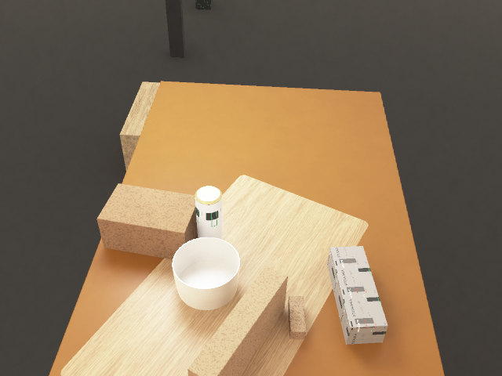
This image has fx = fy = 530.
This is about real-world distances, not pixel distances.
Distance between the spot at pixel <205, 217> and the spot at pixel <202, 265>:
4 inches
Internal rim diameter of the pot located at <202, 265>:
5 inches
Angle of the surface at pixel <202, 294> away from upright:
2 deg
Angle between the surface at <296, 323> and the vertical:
90 deg
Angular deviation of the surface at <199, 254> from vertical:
5 deg
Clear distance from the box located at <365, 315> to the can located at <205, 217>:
9 inches
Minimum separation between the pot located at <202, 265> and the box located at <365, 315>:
7 inches
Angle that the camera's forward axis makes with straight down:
48 deg
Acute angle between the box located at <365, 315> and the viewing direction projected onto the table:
5 deg
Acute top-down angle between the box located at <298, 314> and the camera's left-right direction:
89 deg
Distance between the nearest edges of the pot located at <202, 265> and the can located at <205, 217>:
1 inch
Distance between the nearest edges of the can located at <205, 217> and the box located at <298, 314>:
8 inches
